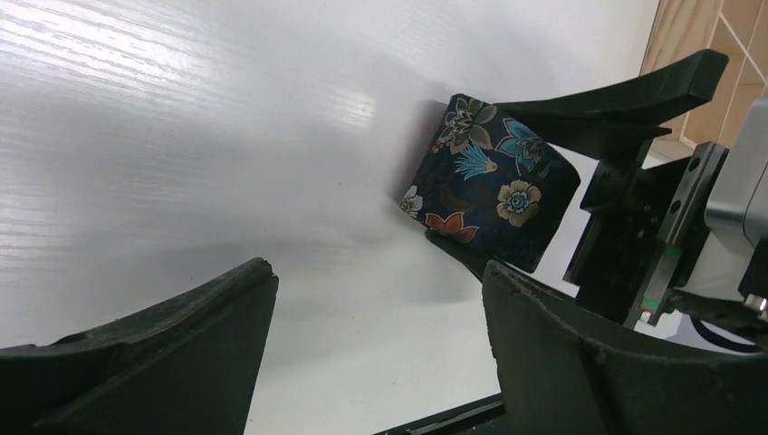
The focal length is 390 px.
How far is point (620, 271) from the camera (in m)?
0.18
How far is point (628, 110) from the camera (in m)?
0.19
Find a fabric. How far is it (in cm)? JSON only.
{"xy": [492, 190], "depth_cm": 20.1}
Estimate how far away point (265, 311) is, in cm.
13.7
